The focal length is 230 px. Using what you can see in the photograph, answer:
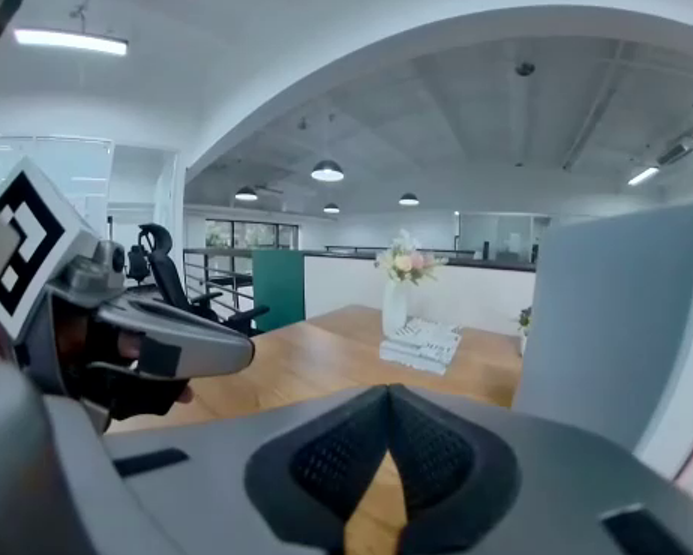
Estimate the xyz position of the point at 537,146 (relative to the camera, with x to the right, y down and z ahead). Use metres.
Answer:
(3.849, -2.768, 3.197)

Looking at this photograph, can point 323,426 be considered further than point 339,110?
No

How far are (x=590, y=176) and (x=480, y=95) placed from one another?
3712 millimetres

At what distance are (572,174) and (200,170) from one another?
24.434ft

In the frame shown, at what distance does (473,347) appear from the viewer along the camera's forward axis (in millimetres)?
576

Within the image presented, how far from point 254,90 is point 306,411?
2432mm

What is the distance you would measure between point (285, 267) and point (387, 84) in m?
3.234

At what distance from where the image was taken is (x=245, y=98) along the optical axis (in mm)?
1731

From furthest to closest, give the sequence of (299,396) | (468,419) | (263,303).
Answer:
1. (263,303)
2. (299,396)
3. (468,419)

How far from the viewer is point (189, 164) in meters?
2.767

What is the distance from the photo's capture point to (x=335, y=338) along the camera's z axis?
2.211ft

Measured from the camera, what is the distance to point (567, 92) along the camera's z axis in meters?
1.623

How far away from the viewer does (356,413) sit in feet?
0.263

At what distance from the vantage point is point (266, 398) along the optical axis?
39.7 cm

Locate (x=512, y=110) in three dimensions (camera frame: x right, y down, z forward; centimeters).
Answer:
(259.6, -278.4, 251.5)

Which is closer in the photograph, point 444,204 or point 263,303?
point 263,303

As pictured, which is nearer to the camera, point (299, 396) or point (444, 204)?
point (299, 396)

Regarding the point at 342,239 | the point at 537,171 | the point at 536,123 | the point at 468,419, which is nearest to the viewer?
the point at 468,419

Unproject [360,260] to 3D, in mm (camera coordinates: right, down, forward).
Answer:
(62, -77, 1000)

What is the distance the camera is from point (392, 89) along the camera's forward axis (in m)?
2.777

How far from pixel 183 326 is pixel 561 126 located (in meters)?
5.153

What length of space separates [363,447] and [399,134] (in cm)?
512.6

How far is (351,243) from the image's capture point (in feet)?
23.086
